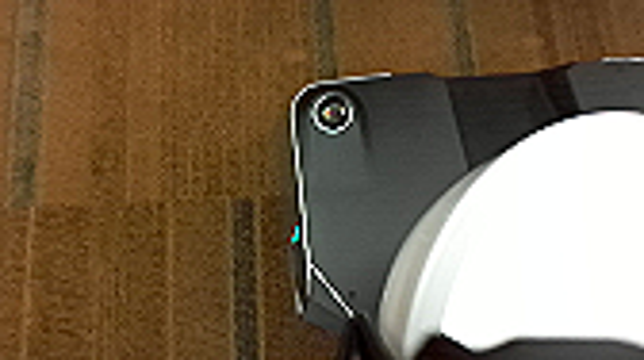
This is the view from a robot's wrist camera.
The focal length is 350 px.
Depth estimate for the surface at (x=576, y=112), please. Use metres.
0.52 metres.
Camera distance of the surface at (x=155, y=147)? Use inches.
28 inches.
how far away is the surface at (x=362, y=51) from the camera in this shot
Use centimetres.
80 centimetres.
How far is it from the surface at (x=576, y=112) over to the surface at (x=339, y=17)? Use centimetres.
52 centimetres.
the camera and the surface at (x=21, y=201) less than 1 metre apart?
Yep.
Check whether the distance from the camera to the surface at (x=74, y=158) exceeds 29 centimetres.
Yep.
